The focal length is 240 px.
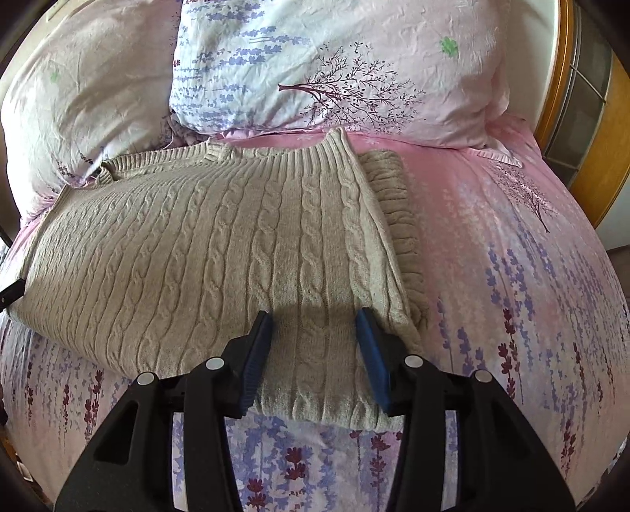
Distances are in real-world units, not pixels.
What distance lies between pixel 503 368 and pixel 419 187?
0.163 metres

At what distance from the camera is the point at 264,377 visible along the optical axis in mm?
96

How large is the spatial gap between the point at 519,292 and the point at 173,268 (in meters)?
0.237

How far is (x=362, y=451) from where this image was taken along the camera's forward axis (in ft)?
0.290

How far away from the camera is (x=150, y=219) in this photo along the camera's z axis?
149mm

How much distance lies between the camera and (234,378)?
0.070m

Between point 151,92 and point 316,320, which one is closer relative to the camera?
point 316,320

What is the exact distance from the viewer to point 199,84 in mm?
188

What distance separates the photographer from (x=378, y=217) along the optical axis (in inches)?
5.43

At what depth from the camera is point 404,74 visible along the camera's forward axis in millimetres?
168

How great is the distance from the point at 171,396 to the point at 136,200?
17.7cm

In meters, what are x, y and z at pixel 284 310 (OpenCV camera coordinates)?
(-0.014, 0.026, 0.114)

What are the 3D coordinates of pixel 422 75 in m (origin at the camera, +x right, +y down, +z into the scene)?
(0.102, -0.171, 0.165)

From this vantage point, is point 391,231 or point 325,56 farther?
point 325,56

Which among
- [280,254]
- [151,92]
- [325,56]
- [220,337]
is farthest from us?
[151,92]

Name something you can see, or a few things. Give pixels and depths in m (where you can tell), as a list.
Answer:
- beige cable-knit sweater (196, 252)
- floral bedsheet (512, 275): 0.140 m

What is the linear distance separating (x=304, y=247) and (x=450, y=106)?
0.214 metres

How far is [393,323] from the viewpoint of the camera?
0.104 m
